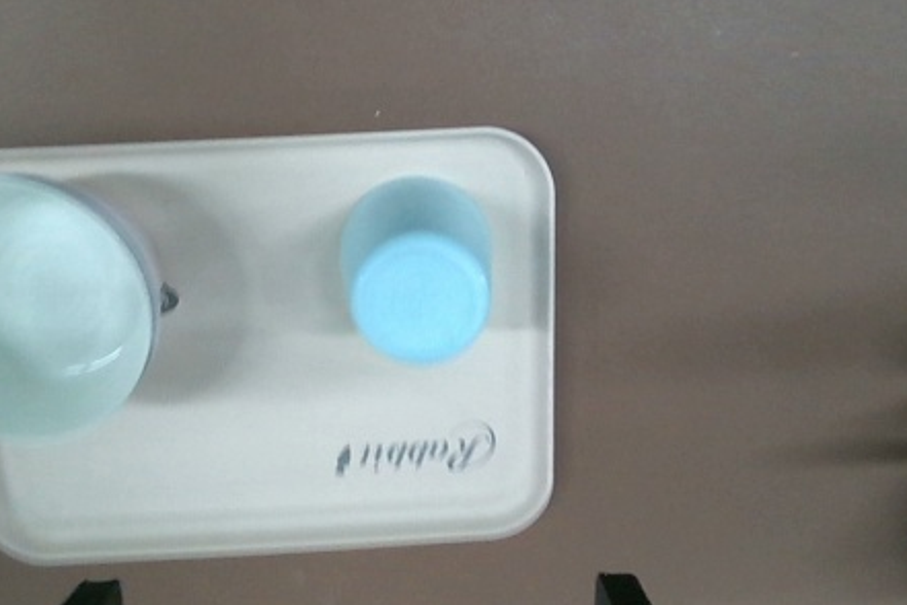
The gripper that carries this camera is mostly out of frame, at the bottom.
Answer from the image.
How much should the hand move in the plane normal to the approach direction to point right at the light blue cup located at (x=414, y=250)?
1.0 cm to the right, 6.4 cm up.
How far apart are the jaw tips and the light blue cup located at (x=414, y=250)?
16.6 cm.
